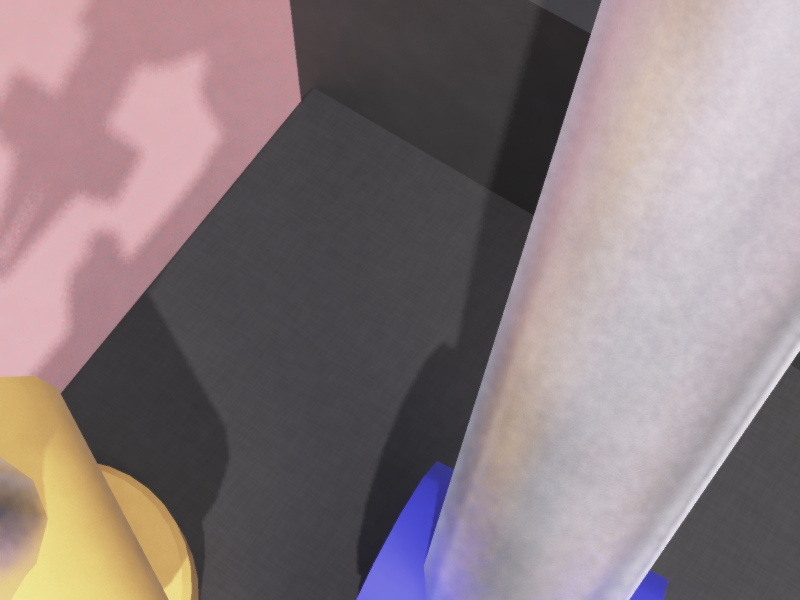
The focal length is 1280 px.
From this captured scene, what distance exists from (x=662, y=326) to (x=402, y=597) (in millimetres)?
264

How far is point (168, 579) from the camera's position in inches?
25.57

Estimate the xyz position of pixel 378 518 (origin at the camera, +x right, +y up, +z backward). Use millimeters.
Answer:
(-12, -119, -699)

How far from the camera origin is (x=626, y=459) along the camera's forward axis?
1.198ft

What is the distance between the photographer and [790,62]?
0.238 m

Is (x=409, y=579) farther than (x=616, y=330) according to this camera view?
Yes

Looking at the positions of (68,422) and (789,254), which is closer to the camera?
(789,254)

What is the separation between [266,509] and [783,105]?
0.501 meters

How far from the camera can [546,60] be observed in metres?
0.635

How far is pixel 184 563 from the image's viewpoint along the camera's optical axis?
65.4 cm

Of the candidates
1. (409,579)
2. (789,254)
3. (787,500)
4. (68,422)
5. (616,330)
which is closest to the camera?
(789,254)

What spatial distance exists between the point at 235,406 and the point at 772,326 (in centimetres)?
45.5

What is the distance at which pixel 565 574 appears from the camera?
43.4 cm

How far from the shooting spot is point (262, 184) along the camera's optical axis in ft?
2.563

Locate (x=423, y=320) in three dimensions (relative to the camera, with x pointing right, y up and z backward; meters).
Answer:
(0.014, -0.012, -0.746)

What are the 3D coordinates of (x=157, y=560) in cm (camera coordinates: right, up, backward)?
(-12.4, -13.3, -65.3)

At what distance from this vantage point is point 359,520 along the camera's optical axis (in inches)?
27.48

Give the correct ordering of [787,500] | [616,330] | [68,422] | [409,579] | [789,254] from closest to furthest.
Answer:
[789,254], [616,330], [409,579], [68,422], [787,500]

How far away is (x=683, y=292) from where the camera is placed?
29.8 cm

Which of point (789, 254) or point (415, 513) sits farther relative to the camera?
point (415, 513)

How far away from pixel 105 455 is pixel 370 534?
154 mm

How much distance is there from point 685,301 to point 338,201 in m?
0.491

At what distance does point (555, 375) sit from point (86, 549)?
25.8 centimetres
